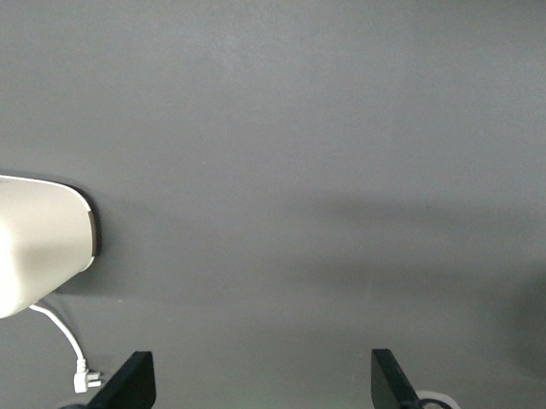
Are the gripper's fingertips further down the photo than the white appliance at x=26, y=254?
yes

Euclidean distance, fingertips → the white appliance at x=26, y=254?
14.5 inches

